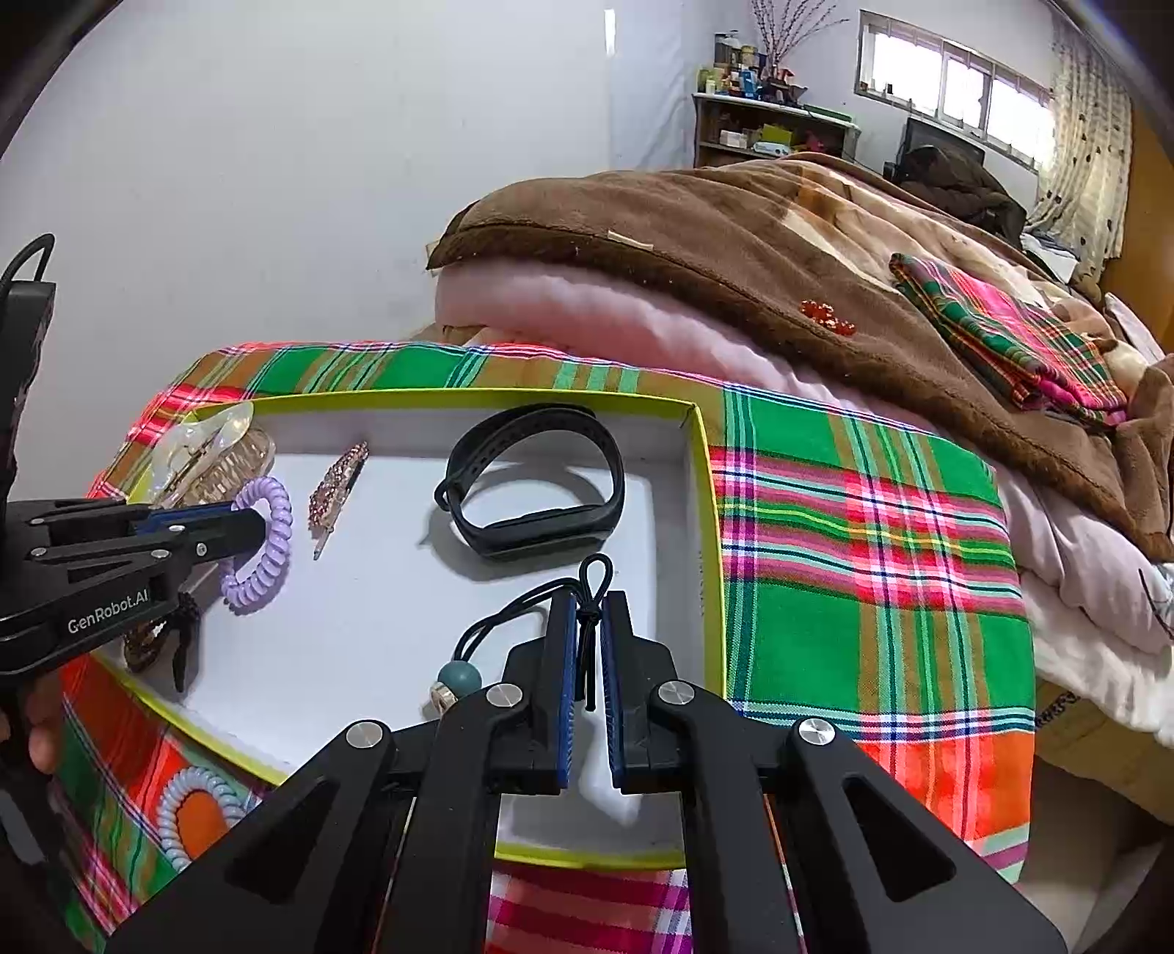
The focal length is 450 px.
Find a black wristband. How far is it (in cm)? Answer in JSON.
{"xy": [564, 528], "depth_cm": 14.7}
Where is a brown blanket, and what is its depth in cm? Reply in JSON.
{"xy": [748, 240], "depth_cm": 36.4}
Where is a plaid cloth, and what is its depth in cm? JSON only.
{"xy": [874, 610], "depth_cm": 14.0}
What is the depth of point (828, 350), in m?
0.29
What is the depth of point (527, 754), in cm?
6.5
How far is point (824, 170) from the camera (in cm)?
86.6
